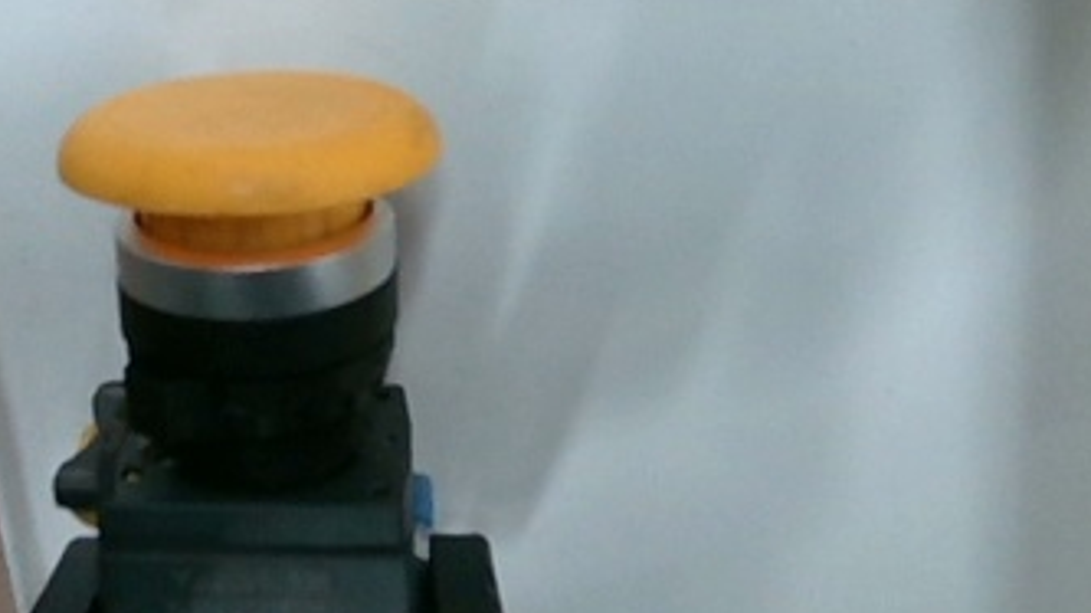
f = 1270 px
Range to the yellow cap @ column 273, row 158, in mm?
139 millimeters or so.
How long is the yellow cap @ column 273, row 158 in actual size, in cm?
I make the yellow cap @ column 273, row 158 about 4 centimeters.
